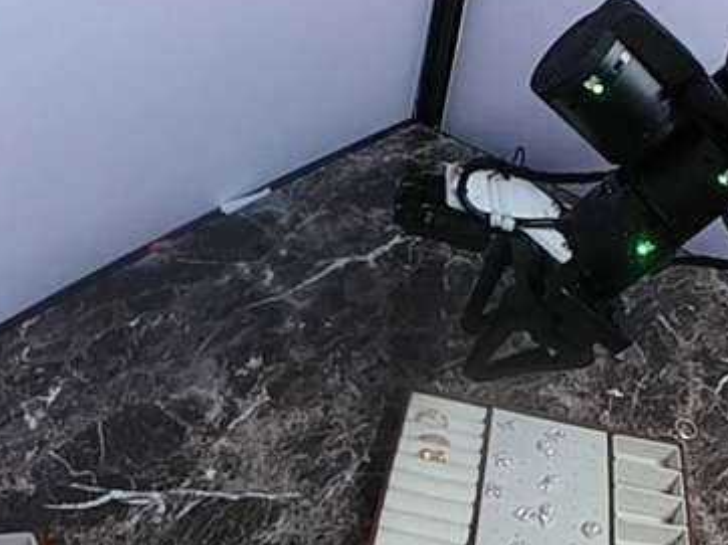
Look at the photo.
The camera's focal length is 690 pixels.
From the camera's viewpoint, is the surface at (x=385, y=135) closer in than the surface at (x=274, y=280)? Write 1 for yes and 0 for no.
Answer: 0
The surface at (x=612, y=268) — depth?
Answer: About 35.8 centimetres
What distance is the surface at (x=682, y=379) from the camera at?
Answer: About 55.8 centimetres
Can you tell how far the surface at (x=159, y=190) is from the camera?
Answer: About 64.4 centimetres
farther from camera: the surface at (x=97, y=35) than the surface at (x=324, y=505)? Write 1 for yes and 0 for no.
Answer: 1
